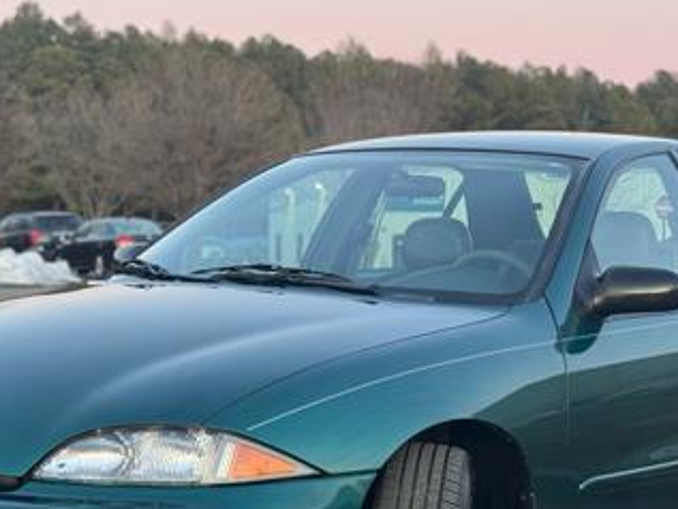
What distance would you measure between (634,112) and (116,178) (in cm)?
2785

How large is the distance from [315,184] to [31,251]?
1133 inches

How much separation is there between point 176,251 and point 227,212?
0.90ft

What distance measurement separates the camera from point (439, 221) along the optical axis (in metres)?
4.38

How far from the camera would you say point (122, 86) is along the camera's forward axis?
5638 centimetres

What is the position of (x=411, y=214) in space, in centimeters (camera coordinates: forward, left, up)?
(449, -23, 13)

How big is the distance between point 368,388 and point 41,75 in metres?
76.3

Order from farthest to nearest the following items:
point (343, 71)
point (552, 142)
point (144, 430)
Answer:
point (343, 71) > point (552, 142) > point (144, 430)

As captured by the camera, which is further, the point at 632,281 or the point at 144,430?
the point at 632,281

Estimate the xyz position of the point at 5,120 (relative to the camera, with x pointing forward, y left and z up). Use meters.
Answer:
(51.16, 12.25, 4.90)

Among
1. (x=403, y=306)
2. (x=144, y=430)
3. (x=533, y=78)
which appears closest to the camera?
(x=144, y=430)

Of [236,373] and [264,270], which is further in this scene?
[264,270]

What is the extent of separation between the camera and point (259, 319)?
368 cm

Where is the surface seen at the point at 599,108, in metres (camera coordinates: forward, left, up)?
(70.42, -13.03, 7.30)

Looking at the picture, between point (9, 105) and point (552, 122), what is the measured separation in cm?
2527

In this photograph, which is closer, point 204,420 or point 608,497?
point 204,420

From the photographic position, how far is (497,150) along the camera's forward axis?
469 cm

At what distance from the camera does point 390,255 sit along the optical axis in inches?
170

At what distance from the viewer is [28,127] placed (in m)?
59.7

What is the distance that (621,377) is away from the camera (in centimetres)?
400

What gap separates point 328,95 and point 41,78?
23414mm

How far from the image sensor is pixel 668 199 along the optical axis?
4.69 m

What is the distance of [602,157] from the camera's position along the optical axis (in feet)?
14.6
